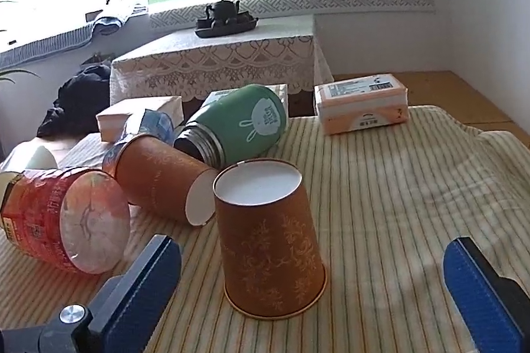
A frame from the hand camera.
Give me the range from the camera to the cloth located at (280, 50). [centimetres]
110.5 centimetres or so.

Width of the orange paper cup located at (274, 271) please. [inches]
I'd say 2.2 inches.

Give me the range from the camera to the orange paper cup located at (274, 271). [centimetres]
Its depth is about 20.1 centimetres.

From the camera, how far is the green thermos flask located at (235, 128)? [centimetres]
35.6 centimetres or so.

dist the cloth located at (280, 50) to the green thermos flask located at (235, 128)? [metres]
Roughly 0.794 metres.

